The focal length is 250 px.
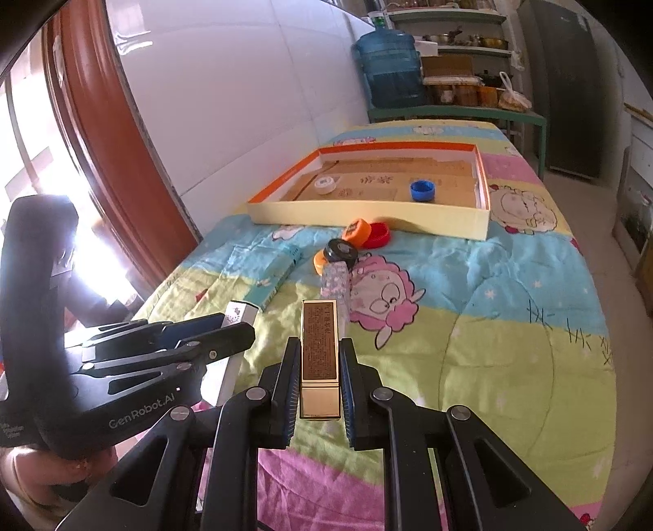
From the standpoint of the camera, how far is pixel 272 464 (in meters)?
0.12

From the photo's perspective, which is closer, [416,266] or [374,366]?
[374,366]

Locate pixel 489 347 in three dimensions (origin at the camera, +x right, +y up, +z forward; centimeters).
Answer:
(11.0, -4.5, 13.4)

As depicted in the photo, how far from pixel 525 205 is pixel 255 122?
0.49m

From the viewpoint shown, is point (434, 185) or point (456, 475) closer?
point (456, 475)

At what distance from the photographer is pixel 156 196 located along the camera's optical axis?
297mm

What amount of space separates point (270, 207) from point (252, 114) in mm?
276

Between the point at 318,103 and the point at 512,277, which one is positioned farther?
the point at 318,103

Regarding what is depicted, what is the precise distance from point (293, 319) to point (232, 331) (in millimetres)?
59

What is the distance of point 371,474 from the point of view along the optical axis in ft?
0.34

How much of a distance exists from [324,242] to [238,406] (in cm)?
21.5

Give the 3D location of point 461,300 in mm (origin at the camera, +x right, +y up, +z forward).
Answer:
(104, -15, 167)

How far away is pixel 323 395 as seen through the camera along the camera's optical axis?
0.10 m

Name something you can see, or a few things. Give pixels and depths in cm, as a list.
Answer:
- quilt-covered table (510, 327): 13.7 cm
- gold box (320, 355): 11.0 cm

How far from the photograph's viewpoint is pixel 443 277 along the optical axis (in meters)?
0.19

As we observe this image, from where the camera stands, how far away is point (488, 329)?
0.471 feet

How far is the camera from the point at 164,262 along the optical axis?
331 mm

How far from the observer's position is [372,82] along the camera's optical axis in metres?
0.86
